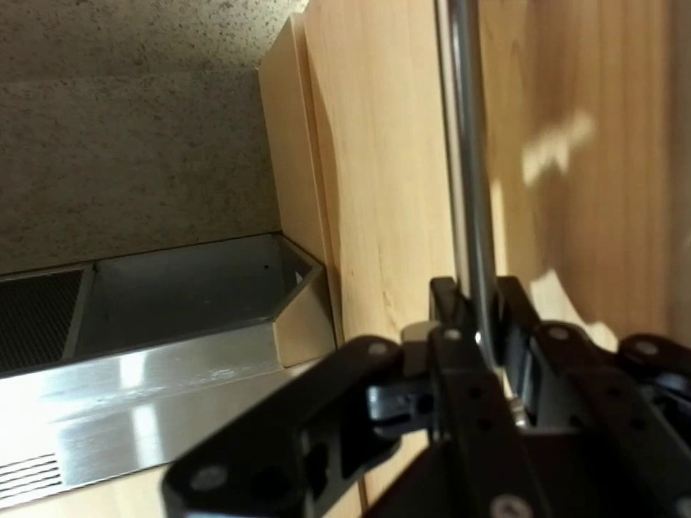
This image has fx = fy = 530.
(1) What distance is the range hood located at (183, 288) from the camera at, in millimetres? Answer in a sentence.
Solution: From the lens, the range hood located at (183, 288) is about 730 millimetres away.
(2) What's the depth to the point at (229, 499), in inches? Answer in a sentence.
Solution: The camera sees the point at (229, 499) at a depth of 3.2 inches.
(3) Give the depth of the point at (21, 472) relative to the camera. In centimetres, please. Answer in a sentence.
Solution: The point at (21, 472) appears at a camera distance of 43.8 centimetres.
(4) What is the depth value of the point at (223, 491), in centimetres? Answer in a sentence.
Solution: The depth of the point at (223, 491) is 8.2 centimetres.
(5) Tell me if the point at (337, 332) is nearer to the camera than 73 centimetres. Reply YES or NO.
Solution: YES.
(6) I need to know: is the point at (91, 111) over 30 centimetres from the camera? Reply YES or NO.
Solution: YES.
